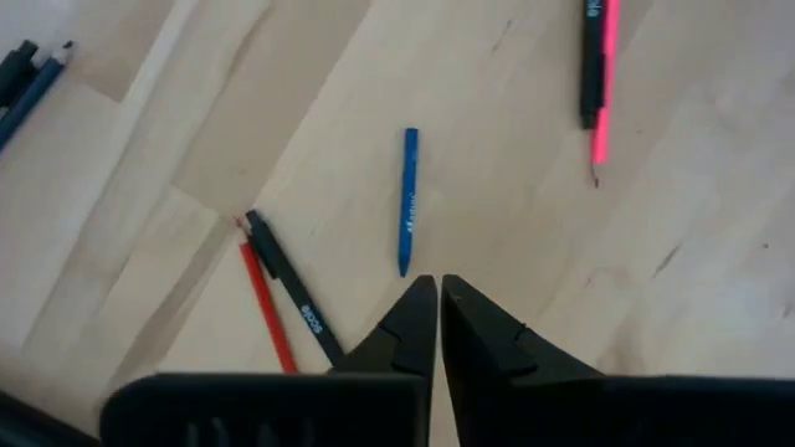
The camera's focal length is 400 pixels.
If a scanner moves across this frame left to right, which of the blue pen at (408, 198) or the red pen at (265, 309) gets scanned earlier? the red pen
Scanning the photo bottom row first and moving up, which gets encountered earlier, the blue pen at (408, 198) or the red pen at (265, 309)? the red pen
